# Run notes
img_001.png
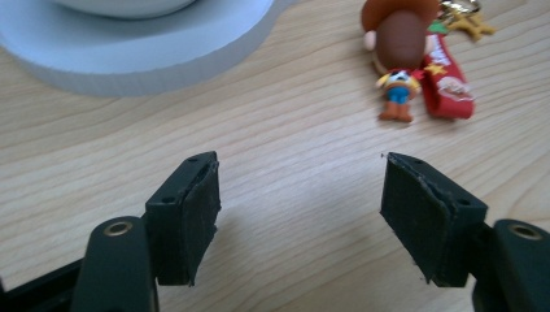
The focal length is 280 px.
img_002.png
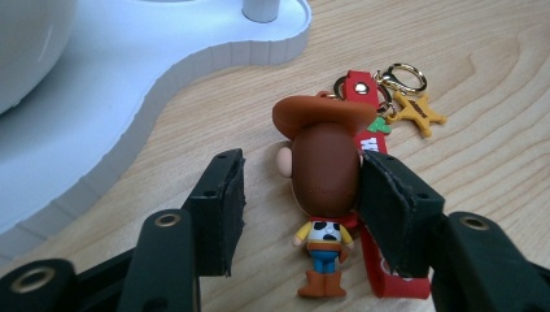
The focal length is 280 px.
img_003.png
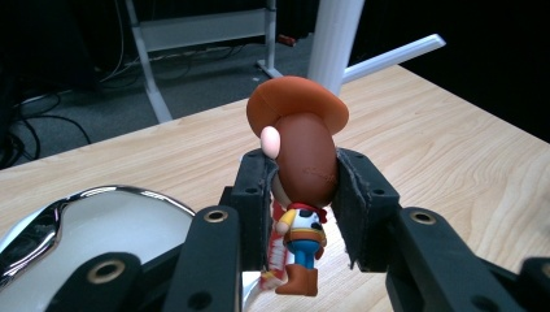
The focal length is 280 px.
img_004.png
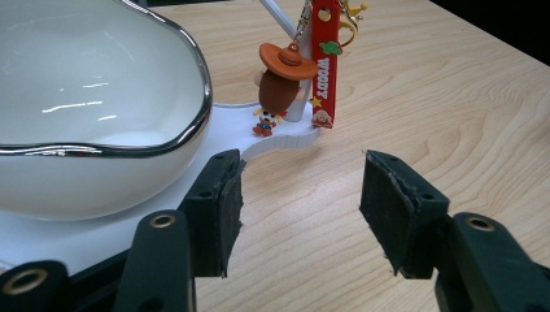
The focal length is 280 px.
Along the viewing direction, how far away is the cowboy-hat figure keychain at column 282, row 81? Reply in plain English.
The photo places the cowboy-hat figure keychain at column 282, row 81 at a depth of 7.3 inches.
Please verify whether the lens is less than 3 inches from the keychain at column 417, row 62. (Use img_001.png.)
No.
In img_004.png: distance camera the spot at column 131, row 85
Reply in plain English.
The camera is separated from the spot at column 131, row 85 by 7.9 inches.
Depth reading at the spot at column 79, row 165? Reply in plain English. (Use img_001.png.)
Relative to the camera, the spot at column 79, row 165 sits at a depth of 4.9 inches.
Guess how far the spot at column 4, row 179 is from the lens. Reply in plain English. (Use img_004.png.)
The z-distance from the camera to the spot at column 4, row 179 is 4.2 inches.
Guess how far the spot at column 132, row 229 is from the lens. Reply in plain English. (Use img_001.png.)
The camera sees the spot at column 132, row 229 at a depth of 2.5 inches.
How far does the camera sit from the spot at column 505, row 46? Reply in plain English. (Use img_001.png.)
The depth at the spot at column 505, row 46 is 7.0 inches.
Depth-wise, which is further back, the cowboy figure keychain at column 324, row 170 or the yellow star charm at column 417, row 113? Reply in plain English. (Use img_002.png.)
For the cowboy figure keychain at column 324, row 170 versus the yellow star charm at column 417, row 113, the deeper object is the yellow star charm.
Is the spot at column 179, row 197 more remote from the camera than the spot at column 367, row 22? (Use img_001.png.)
No.
